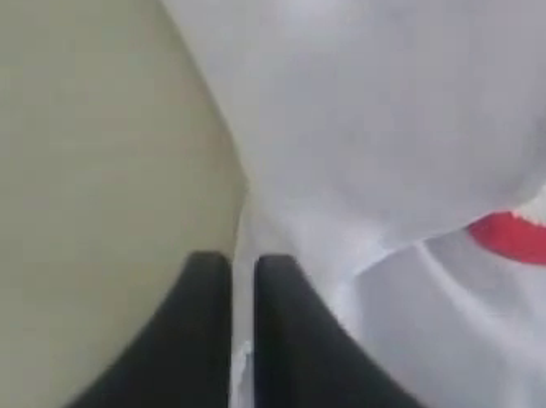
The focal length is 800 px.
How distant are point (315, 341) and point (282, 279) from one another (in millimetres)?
16

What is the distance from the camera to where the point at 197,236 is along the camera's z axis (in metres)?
0.196

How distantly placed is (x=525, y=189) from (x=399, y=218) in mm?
34

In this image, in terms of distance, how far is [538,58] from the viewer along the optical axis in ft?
0.674

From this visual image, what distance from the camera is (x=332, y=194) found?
197 mm

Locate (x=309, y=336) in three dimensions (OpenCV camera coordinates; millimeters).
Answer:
(4, 14, 89)

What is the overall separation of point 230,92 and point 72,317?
0.213ft

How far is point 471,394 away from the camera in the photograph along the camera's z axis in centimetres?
20.8

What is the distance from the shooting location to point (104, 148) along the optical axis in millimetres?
192

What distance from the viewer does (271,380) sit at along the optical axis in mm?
86

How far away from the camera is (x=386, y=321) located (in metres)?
0.204

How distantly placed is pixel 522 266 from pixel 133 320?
101 millimetres

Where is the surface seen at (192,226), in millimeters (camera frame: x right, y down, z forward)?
(-19, 6, 196)

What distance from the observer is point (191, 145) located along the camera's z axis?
19.7 cm

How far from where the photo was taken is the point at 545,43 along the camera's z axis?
0.206 meters

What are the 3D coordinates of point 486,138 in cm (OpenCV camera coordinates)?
(5.4, -1.7, 20.5)

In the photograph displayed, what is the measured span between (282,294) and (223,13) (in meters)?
0.116

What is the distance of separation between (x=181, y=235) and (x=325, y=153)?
4.0cm
